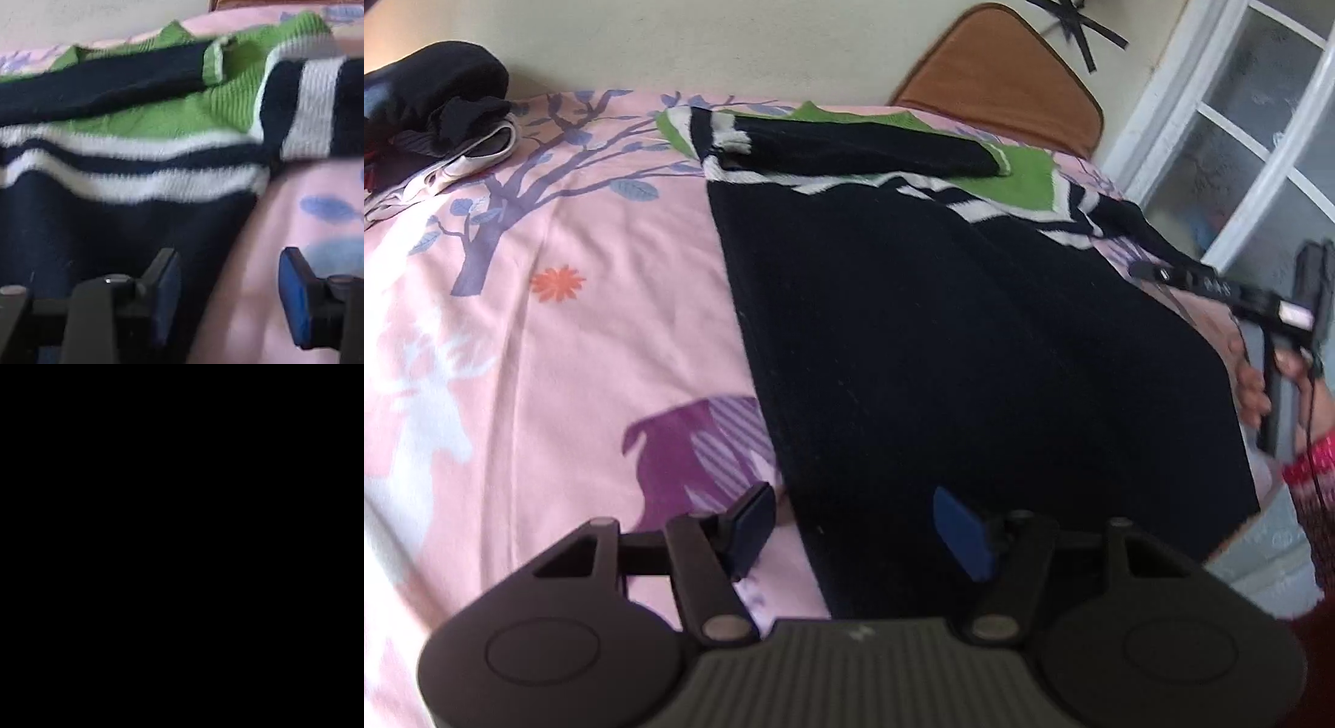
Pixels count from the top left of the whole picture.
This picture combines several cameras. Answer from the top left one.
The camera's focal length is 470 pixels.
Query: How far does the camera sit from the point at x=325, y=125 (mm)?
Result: 234 millimetres.
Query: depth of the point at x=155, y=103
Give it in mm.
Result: 322 millimetres.
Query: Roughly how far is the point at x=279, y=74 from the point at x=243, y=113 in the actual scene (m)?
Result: 0.036 metres.
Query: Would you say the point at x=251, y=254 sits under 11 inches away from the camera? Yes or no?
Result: Yes.
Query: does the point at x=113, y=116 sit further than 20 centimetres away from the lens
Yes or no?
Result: Yes.
